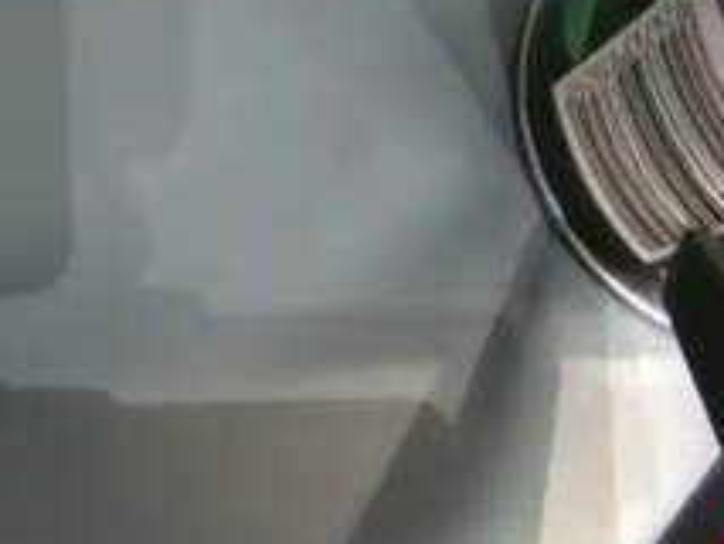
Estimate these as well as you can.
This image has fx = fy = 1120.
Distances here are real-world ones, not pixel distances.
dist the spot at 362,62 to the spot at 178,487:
2.4 inches
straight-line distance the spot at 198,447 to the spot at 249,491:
0.3 inches
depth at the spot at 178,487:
5.2 inches
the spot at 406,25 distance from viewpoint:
6.0 inches
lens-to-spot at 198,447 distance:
5.2 inches
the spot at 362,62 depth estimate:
5.9 inches
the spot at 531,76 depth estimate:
6.0 inches
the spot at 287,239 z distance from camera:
5.6 inches
